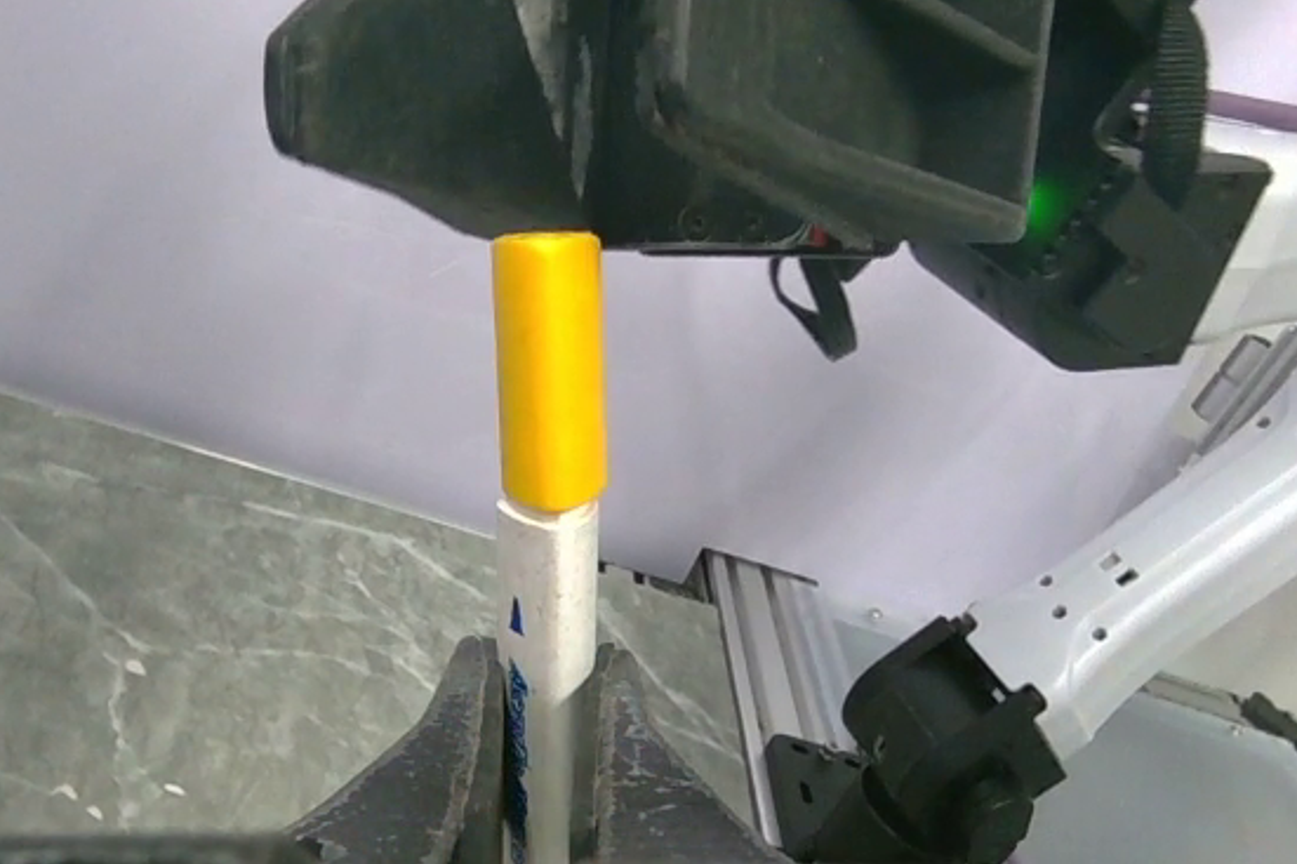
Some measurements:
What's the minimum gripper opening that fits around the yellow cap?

0.5 inches

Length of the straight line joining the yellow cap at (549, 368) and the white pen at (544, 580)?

1.0 inches

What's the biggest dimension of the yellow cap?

1.2 inches

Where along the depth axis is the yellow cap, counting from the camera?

4.4 inches

